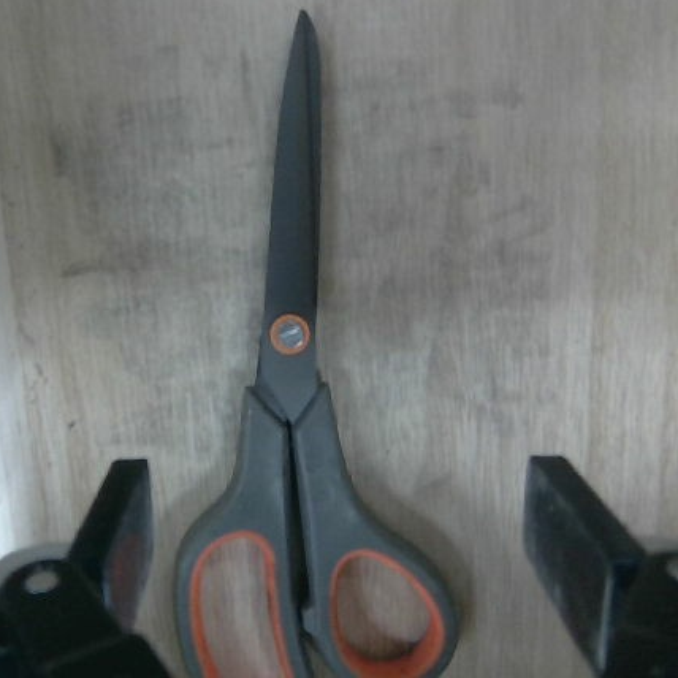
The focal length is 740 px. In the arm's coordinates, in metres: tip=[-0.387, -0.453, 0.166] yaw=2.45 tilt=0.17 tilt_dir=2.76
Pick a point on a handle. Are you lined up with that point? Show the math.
Handle: pixel (251, 512)
Where the gripper would land: (311, 420)
Offset right in the picture ~ -0.016 m
Offset up in the picture ~ -0.024 m
Picture right, in the arm's axes = (cos(yaw), sin(yaw)) = (cos(2.45), sin(2.45)) = (-0.770, 0.638)
Picture up, in the arm's axes = (-sin(yaw), cos(yaw)) = (-0.638, -0.770)
Move = offset right * picture right + offset up * picture up = -0.016 * (-0.770, 0.638) + (-0.024) * (-0.638, -0.770) = (0.028, 0.008) m
New position = tip + move = (-0.387, -0.453) + (0.028, 0.008) = (-0.359, -0.445) m
Distance to move = sqrt(0.028**2 + 0.008**2) = 0.029 m
Lined up (within 0.02 m)? 0.029 >= 0.02, so no
